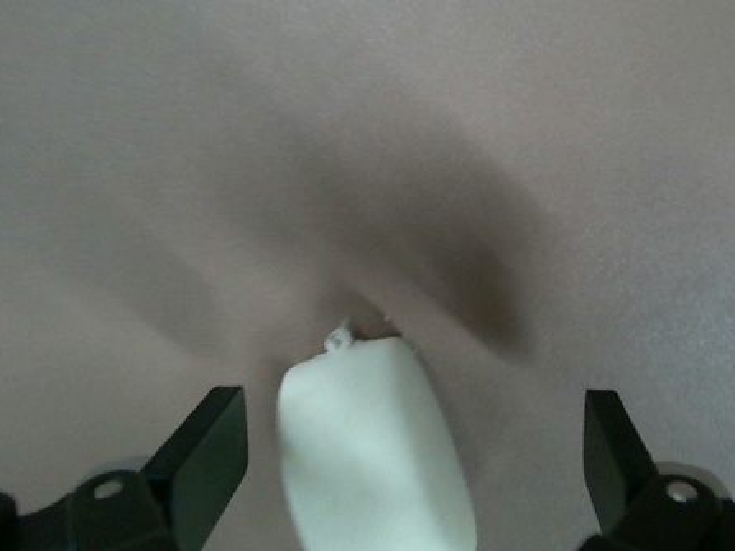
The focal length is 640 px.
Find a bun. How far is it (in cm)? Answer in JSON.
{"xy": [375, 463], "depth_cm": 14.6}
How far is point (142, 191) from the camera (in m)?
0.163
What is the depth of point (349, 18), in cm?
15.7
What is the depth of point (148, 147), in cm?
16.1
